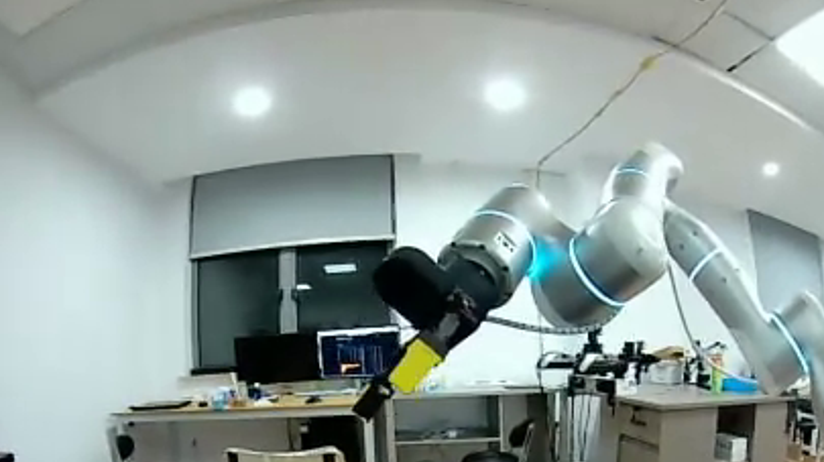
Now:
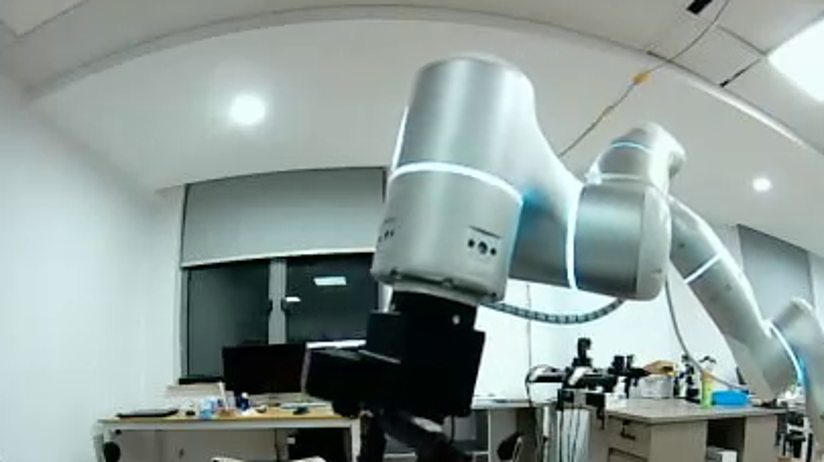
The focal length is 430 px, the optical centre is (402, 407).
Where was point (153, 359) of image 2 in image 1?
[164, 351]
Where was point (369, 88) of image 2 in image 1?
[374, 77]
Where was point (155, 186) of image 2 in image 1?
[162, 179]
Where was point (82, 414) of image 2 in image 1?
[95, 408]
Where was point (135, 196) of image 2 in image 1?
[142, 190]
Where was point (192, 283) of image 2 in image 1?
[202, 274]
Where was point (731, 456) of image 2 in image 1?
[741, 443]
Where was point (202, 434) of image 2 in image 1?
[215, 424]
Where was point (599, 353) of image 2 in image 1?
[609, 340]
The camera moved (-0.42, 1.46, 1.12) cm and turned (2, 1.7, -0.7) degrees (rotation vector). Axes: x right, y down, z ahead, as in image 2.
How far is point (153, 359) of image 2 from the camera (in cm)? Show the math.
Same point in image 1: (164, 351)
Lens distortion: too large to triangulate
Estimated depth ≈ 282.0 cm
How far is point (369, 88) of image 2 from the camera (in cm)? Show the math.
Same point in image 1: (374, 77)
Lens distortion: too large to triangulate
Estimated depth ≈ 180.2 cm
